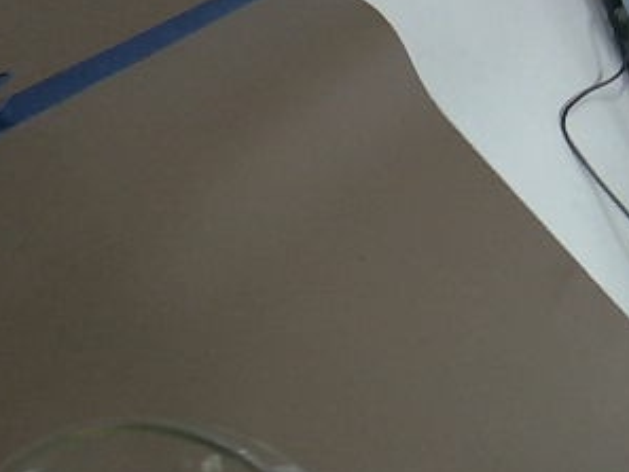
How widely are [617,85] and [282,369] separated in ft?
1.989

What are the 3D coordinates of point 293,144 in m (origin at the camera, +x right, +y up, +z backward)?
(-0.008, 0.033, -0.362)

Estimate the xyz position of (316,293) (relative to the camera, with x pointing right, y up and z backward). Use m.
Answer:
(0.001, -0.020, -0.333)

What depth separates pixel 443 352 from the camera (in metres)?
0.345

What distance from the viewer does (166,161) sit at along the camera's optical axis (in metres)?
0.337

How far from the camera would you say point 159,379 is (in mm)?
298

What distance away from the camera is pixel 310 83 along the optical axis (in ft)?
1.251

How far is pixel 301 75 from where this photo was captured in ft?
1.252

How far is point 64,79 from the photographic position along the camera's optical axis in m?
0.340

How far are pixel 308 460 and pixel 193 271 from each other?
7.1 centimetres

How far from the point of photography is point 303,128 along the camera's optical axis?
0.368 metres

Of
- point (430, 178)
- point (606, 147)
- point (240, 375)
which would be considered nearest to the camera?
point (240, 375)

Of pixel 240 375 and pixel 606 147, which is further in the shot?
pixel 606 147

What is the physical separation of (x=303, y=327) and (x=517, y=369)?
0.289 feet

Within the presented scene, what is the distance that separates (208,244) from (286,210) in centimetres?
3.4

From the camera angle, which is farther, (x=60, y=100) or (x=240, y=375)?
(x=60, y=100)

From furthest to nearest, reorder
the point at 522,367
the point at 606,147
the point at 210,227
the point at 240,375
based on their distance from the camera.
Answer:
the point at 606,147 → the point at 522,367 → the point at 210,227 → the point at 240,375

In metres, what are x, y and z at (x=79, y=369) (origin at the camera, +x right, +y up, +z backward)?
(-0.069, -0.040, -0.292)

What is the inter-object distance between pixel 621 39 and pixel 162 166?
0.627m

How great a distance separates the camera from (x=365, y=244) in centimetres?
35.2

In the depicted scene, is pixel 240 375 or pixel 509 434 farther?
pixel 509 434

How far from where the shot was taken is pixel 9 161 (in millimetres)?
317

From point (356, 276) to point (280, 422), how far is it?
0.209ft
